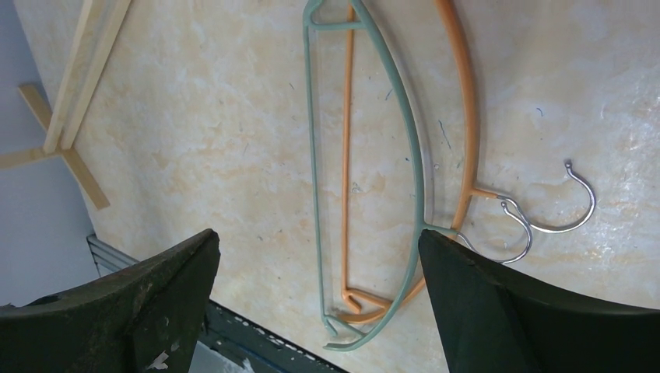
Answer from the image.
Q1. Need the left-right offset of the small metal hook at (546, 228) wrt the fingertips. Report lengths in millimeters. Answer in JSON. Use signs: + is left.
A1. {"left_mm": -167}

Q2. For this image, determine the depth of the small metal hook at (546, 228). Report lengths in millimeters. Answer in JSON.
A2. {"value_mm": 251}

